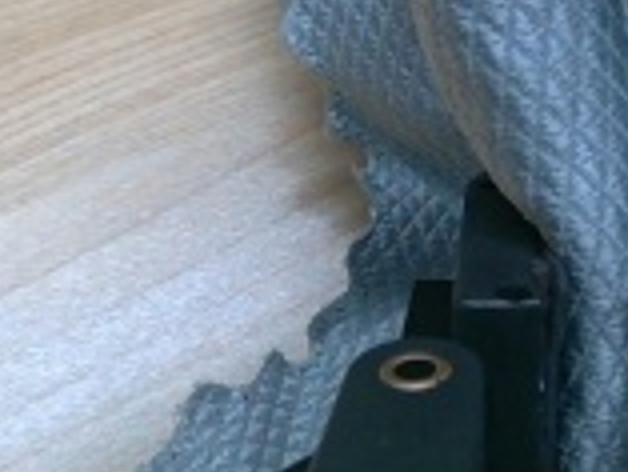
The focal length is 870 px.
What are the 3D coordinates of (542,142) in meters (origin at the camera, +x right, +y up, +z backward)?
(0.022, 0.009, -0.082)

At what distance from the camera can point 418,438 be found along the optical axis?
2.54 inches

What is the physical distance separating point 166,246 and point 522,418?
0.236 ft

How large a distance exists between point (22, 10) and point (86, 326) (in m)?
0.057

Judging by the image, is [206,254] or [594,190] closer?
[594,190]

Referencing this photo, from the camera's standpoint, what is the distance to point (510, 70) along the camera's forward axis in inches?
3.21

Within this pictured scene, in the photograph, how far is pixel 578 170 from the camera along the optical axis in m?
0.081

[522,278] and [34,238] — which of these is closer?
[522,278]

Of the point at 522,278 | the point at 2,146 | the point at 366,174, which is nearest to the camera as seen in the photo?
the point at 522,278

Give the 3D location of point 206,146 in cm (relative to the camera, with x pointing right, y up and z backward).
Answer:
(-1.6, 1.4, -14.2)

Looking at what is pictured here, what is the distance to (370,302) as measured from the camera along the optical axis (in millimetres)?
113

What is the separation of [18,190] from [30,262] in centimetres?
1.2

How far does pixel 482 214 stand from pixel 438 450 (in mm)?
34

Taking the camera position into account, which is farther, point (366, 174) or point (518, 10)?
point (366, 174)

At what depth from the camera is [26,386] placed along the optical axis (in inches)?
4.98

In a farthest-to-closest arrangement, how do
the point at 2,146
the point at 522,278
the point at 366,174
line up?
1. the point at 2,146
2. the point at 366,174
3. the point at 522,278

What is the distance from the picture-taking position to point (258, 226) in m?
0.136

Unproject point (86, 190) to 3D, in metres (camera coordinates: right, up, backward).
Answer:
(-0.033, 0.007, -0.139)

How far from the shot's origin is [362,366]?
74 mm

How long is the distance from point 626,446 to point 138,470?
0.203 feet

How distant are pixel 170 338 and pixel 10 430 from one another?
2.2 centimetres

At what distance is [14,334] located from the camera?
13.0cm

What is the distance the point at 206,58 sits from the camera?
0.149 metres
